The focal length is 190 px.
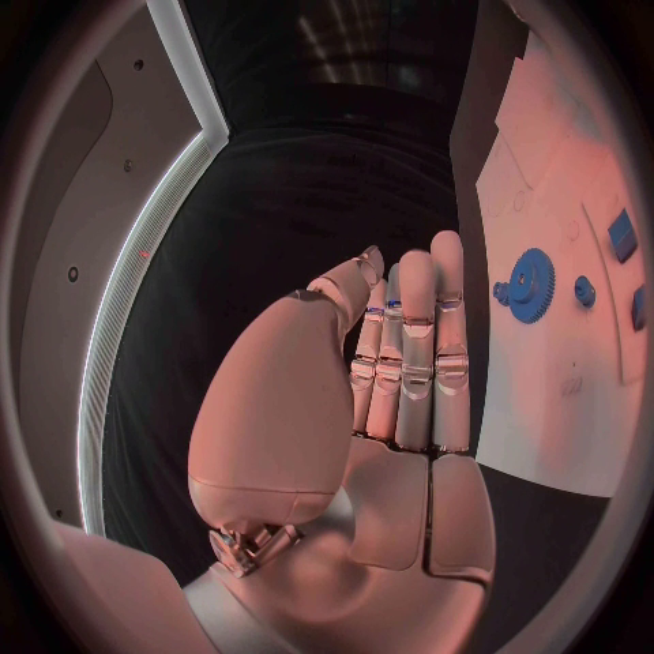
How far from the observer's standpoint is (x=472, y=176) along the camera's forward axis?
268 millimetres

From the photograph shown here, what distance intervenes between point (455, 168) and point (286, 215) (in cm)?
64.5

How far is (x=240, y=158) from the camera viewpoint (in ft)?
3.03

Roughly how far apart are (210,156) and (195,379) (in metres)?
1.29

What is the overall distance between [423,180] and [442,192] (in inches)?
4.19

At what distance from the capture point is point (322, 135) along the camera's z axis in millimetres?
888

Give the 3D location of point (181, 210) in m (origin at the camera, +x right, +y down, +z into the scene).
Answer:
(-0.954, -0.611, 0.882)

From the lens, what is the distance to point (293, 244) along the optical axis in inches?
27.40

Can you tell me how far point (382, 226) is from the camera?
0.69 metres

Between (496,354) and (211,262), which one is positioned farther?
(211,262)

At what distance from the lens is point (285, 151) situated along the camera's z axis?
0.88m

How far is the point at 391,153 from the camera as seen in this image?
0.81 metres

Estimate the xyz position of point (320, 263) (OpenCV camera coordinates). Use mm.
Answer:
(-34, -191, 665)

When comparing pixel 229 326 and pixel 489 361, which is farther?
pixel 229 326

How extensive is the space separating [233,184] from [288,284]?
68.6cm

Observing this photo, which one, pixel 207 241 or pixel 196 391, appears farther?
pixel 207 241

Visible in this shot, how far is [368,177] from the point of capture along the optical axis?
76.2 cm
